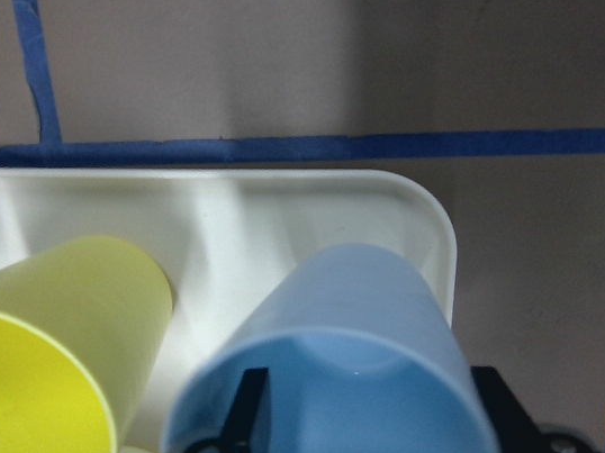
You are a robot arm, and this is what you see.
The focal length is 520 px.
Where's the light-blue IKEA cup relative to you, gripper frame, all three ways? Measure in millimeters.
right 4 mm / down 12 mm / forward 24 mm
